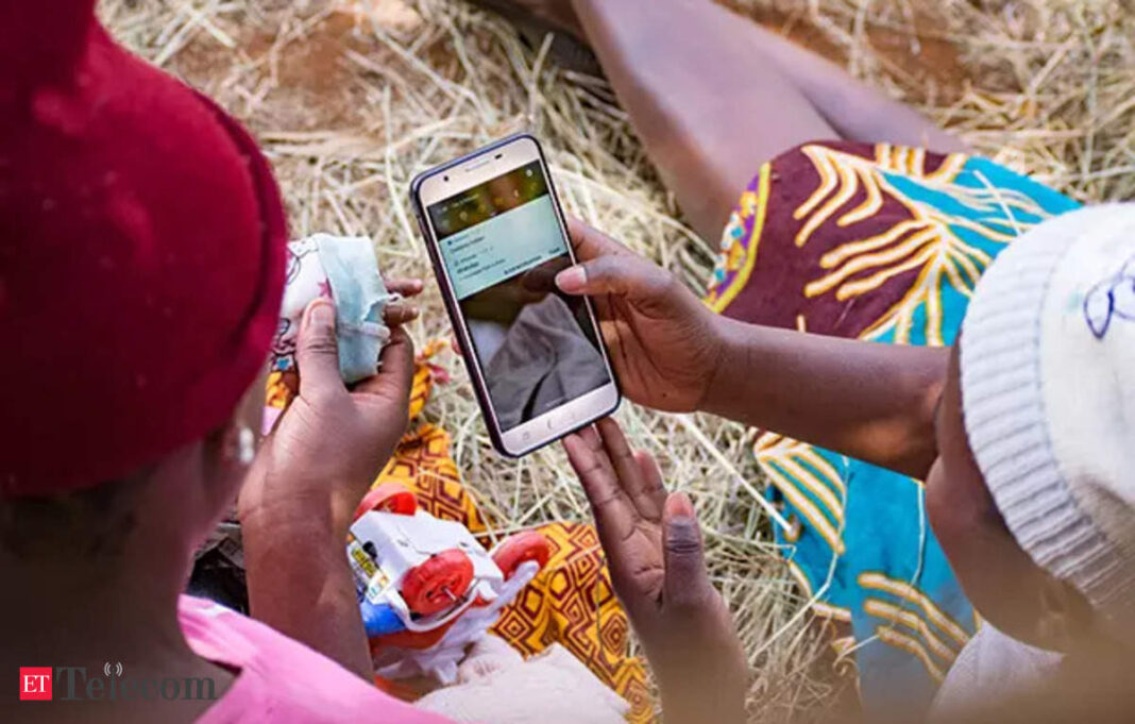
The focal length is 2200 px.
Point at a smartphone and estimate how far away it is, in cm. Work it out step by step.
Position in the image: (513, 296)
Opposite edges: (472, 154), (558, 438)
Apparent size = √((558 - 472)² + (438 - 154)²) = 297 px
Actual size ≈ 14.3 cm
Distance = focal length × actual size / apparent size = 2200 × 14.3 / 297 = 105.9 cm
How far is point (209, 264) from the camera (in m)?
0.710
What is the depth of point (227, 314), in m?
0.720
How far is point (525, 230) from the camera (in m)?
1.064
